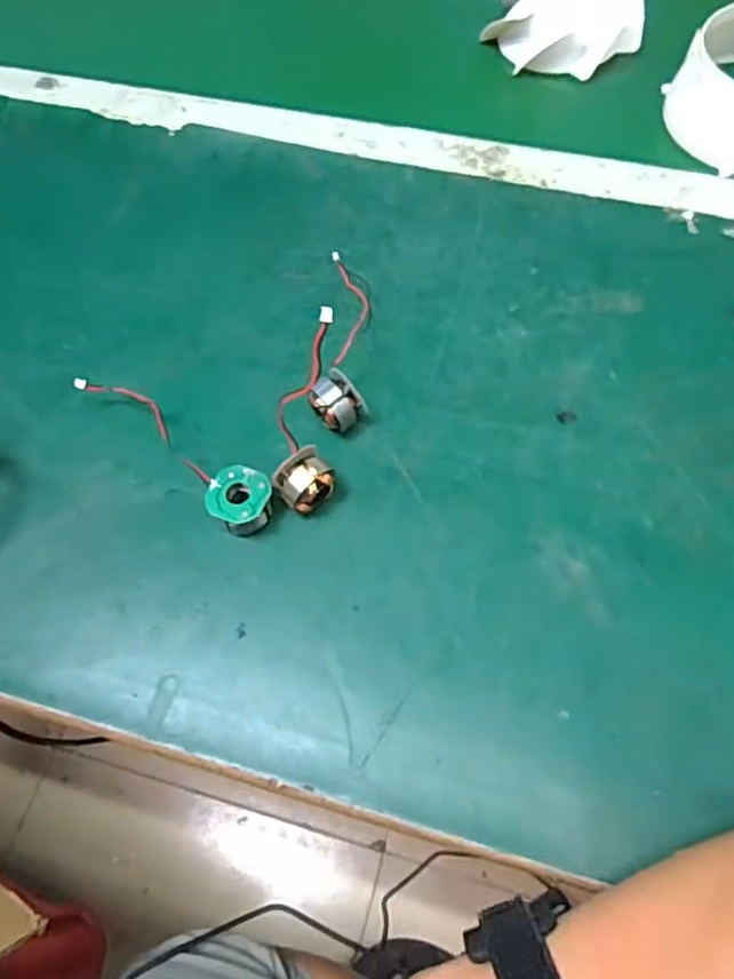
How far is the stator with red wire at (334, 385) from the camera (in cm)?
40.1
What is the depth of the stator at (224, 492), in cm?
37.4
